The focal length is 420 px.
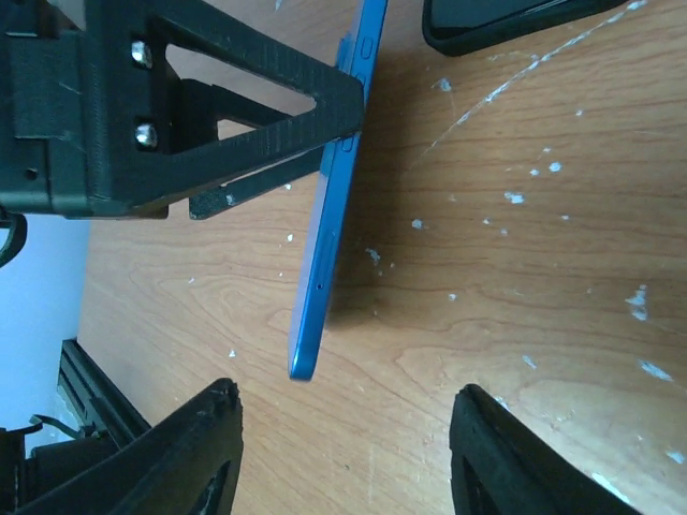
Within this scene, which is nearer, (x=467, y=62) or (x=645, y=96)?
(x=645, y=96)

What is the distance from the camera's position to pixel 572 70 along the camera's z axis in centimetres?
13.1

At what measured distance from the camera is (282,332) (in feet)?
0.76

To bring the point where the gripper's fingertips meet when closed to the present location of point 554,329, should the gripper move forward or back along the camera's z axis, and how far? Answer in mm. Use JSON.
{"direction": "forward", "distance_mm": 33}

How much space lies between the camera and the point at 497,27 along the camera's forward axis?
5.48 inches

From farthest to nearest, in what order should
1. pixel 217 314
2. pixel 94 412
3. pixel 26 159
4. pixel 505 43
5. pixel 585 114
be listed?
pixel 94 412 → pixel 217 314 → pixel 505 43 → pixel 585 114 → pixel 26 159

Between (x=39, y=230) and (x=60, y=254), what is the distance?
4.5 centimetres

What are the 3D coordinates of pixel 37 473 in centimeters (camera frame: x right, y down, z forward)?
(-25.6, 18.2, 34.7)

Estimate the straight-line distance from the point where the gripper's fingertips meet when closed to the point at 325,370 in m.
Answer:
0.11

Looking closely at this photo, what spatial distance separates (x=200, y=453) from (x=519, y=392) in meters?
0.10

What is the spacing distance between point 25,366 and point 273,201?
590 mm

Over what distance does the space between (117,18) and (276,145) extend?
1.96 inches

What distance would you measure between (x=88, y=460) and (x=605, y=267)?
433 millimetres

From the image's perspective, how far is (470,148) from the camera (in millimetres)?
155

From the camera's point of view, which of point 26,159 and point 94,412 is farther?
point 94,412

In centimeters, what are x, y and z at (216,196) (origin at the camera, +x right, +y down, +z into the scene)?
(-6.1, -2.8, 20.3)

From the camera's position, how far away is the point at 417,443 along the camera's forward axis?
0.533 ft

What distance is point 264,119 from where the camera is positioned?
20.2 cm

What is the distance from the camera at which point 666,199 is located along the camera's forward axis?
11.1cm

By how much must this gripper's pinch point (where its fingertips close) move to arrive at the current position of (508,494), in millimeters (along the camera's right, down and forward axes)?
(25, 6, -29)

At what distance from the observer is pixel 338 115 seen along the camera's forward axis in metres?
0.13

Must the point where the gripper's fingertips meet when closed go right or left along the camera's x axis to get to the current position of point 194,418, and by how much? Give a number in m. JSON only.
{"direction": "left", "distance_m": 0.027}

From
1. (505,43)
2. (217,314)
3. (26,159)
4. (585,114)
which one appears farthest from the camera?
(217,314)

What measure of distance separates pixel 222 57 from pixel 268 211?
0.435ft

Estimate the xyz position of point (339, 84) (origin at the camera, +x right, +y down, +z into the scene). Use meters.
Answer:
(-0.001, -0.053, 0.128)

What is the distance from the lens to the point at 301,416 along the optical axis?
0.701ft

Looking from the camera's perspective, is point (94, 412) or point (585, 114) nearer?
point (585, 114)
